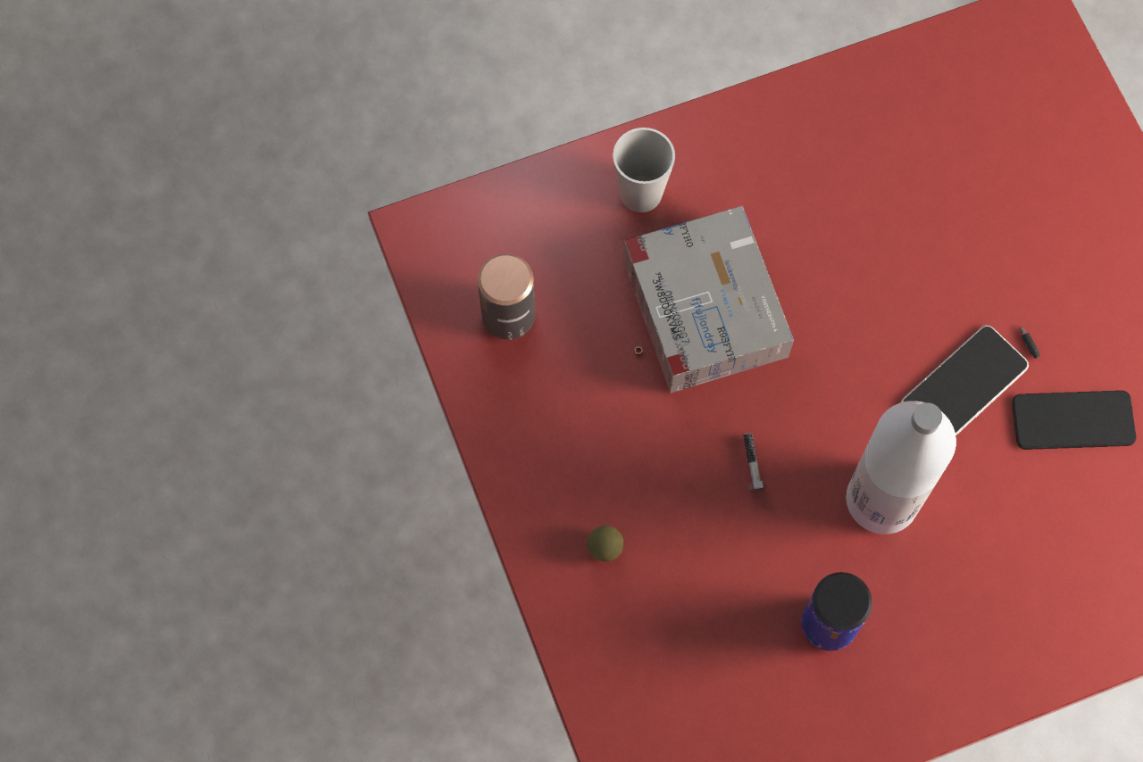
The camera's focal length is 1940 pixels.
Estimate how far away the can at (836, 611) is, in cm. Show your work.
True span: about 6.4 cm
Edges: (811, 595), (860, 627)
Span in pixels = sqrt((860 - 811)^2 + (627 - 595)^2) = 59 px
Depth = focal length * true span / span in pixels = 1940 * 6.4 / 59 = 210.4 cm
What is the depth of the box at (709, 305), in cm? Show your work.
True span: about 19.6 cm
Edges: (681, 224), (734, 373)
Span in pixels = sqrt((734 - 681)^2 + (373 - 224)^2) = 158 px
Depth = focal length * true span / span in pixels = 1940 * 19.6 / 158 = 240.7 cm
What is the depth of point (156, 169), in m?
3.453
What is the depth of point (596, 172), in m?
2.464
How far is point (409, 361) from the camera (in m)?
3.331
